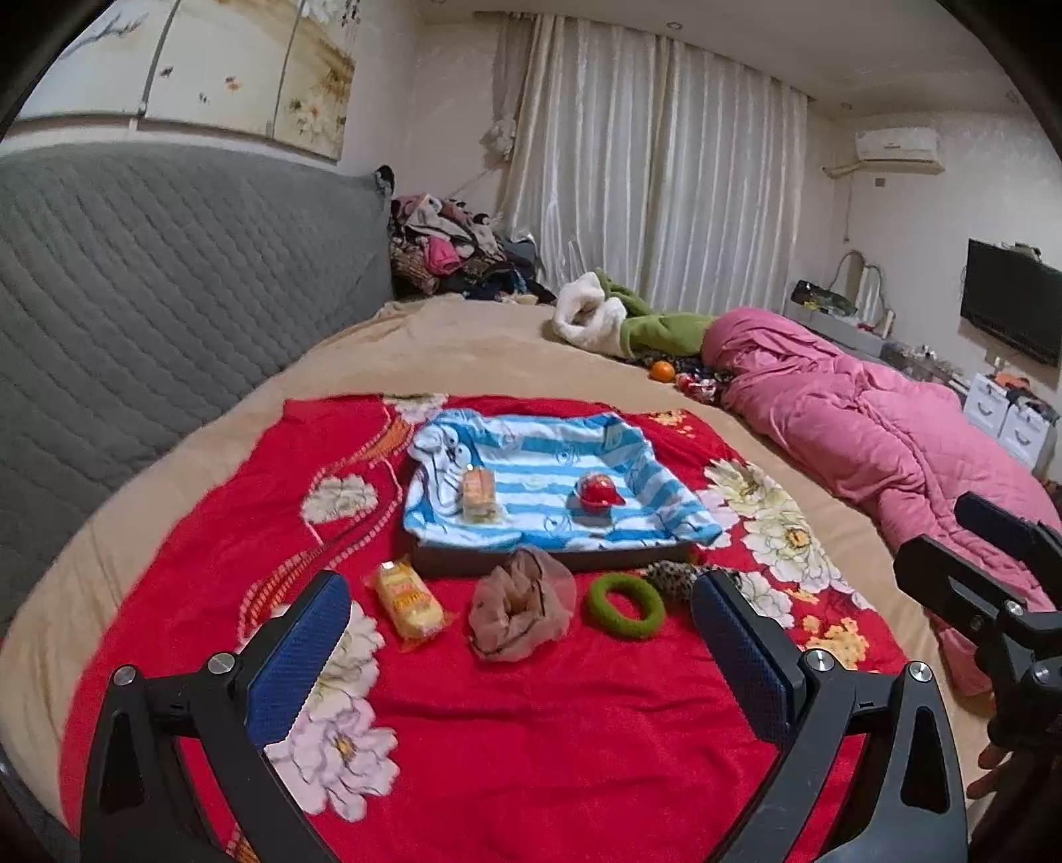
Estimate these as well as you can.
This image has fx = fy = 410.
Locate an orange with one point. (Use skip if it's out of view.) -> x=661, y=370
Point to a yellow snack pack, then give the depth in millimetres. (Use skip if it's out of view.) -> x=409, y=598, 326 mm
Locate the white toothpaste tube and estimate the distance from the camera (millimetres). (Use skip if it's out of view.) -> skip
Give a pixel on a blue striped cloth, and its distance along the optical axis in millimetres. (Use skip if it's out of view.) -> x=531, y=465, 580 mm
